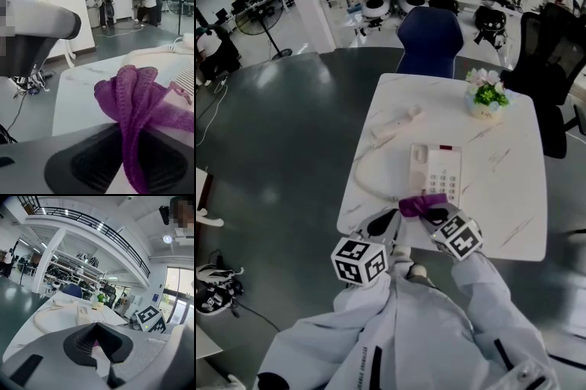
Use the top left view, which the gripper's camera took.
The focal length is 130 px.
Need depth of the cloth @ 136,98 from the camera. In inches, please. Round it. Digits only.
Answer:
4
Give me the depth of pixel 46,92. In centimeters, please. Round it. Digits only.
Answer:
174
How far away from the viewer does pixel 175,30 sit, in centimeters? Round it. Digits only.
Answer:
262
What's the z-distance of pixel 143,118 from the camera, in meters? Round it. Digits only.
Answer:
0.10
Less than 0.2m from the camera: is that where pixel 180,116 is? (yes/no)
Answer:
yes
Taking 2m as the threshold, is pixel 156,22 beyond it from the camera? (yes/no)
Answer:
yes
